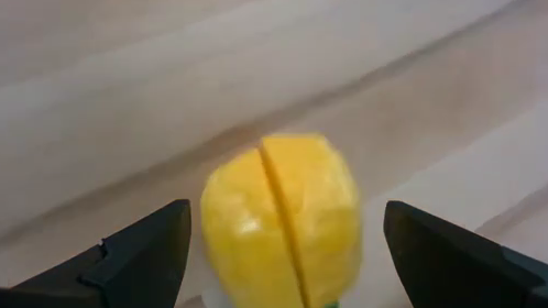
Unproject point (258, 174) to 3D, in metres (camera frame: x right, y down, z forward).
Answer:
(-0.004, 0.005, 0.096)

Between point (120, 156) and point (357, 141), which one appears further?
point (357, 141)

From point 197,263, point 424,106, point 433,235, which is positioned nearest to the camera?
point 433,235

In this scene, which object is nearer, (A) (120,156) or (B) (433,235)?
(B) (433,235)

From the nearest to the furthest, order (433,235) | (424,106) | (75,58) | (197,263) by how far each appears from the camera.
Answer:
1. (433,235)
2. (75,58)
3. (197,263)
4. (424,106)

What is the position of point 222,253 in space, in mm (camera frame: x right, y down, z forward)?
(-14, 27, 96)

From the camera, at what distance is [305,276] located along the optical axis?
3.74 inches

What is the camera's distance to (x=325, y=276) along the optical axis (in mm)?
98

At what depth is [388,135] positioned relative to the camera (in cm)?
15.3

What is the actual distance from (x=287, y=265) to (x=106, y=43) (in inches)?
3.34

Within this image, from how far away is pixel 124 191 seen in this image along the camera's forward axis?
0.115 meters

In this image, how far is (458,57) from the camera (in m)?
0.161

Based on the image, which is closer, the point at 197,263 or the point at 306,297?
the point at 306,297

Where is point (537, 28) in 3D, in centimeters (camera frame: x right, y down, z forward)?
(12.8, -6.1, 17.8)

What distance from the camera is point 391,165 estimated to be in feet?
0.509

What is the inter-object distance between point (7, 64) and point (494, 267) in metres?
0.130

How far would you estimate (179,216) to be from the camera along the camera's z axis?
0.299ft

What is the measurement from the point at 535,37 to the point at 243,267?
0.596 ft

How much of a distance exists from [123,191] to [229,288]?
4.7 cm

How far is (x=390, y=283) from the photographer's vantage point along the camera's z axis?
165mm

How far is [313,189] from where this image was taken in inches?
3.71

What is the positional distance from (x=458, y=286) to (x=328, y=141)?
7.5cm

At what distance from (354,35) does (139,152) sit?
0.091 metres
